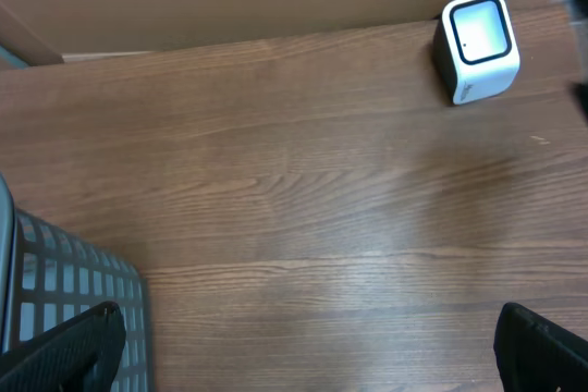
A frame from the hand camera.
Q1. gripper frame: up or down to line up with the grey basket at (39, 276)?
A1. Go down.

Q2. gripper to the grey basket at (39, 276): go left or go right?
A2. I'd say left.

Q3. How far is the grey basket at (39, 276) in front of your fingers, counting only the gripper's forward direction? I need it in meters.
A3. It's 0.148 meters.

